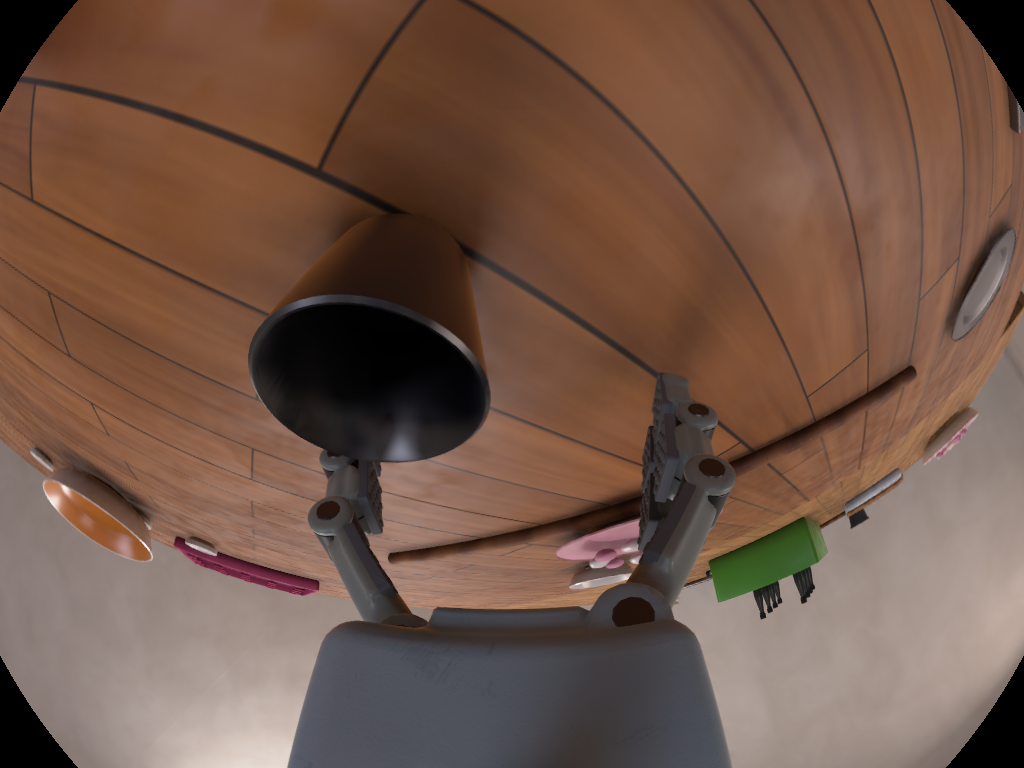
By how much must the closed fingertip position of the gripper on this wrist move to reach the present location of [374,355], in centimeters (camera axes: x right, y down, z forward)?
(-4.5, -2.6, -3.6)

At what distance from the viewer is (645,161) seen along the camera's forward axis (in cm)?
8.0

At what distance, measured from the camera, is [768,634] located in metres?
1.19

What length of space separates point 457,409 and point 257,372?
51 millimetres

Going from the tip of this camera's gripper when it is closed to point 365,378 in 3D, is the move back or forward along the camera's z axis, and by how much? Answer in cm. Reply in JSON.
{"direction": "back", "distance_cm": 4.2}

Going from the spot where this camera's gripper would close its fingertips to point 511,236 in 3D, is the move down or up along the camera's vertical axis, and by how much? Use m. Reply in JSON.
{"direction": "up", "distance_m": 0.060}

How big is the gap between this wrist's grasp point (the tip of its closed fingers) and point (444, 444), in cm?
5.8

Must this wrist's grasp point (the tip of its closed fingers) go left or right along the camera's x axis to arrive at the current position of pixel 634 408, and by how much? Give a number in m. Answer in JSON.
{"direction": "right", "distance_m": 0.062}

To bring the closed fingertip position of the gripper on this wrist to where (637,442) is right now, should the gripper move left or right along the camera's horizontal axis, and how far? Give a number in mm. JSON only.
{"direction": "right", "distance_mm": 74}

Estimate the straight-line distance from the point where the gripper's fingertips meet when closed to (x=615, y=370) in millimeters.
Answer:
50

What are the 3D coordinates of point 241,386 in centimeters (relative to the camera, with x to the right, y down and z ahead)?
(-13.1, 0.1, 13.4)

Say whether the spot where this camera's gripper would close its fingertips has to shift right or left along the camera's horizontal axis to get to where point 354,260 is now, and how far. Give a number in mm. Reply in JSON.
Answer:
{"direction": "left", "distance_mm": 31}

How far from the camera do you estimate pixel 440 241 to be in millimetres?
84

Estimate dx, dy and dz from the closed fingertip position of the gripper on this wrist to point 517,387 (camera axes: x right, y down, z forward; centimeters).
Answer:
(0.2, -1.5, 0.5)

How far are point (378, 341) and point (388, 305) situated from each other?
0.06m

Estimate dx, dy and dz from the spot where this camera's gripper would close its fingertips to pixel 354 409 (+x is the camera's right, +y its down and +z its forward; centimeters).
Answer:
(-4.7, -0.9, -4.9)

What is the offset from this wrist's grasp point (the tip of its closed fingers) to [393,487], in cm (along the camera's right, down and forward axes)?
(-8.0, 5.3, 7.5)

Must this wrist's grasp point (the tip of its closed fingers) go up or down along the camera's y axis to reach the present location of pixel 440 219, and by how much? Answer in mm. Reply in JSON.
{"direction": "up", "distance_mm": 64}

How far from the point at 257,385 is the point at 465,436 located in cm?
5.2

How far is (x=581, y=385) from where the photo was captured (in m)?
0.15
